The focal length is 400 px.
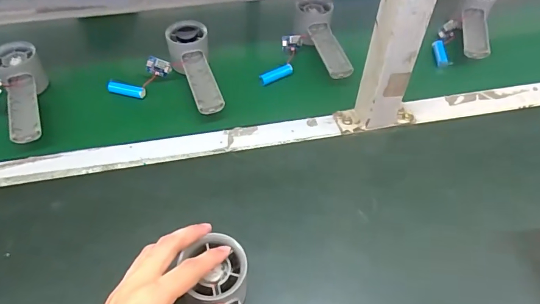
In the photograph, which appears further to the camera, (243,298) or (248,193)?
(248,193)

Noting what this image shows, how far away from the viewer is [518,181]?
0.460 metres

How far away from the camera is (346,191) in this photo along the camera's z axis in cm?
44.7

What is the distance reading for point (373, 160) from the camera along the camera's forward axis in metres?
0.466

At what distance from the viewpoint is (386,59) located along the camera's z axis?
43.7 cm

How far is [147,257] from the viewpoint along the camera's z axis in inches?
12.14

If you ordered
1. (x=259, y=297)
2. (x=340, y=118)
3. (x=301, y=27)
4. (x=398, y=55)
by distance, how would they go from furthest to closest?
(x=301, y=27), (x=340, y=118), (x=398, y=55), (x=259, y=297)

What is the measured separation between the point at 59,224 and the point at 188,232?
0.555 feet

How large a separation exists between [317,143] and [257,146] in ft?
0.237

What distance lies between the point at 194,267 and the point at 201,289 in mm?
28

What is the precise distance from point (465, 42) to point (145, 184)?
489 millimetres

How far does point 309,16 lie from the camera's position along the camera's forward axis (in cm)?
61.2

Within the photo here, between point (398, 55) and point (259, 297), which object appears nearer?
point (259, 297)

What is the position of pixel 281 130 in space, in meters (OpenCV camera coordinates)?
(0.014, -0.026, 0.505)

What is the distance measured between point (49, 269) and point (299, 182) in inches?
10.82

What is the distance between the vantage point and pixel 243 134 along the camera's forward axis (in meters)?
0.498

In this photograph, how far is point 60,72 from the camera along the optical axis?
4.199ft

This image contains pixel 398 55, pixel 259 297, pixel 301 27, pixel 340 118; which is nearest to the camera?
pixel 259 297

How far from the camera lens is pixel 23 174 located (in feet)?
1.462

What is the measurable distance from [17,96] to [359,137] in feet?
1.418

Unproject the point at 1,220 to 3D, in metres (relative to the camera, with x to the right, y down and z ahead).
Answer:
(-0.275, 0.070, 0.400)

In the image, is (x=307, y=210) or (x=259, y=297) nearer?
(x=259, y=297)

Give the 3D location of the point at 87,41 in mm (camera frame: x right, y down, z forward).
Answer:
(-616, -373, 1324)
